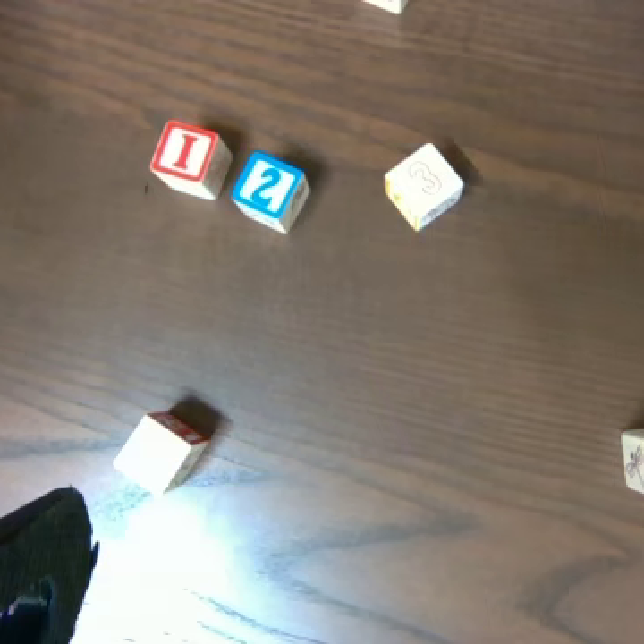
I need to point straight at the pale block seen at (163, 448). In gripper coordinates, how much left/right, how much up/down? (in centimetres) 10.1 cm left; 10.9 cm down
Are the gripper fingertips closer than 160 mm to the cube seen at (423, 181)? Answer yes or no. no
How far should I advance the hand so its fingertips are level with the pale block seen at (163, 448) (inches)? 6.5 in
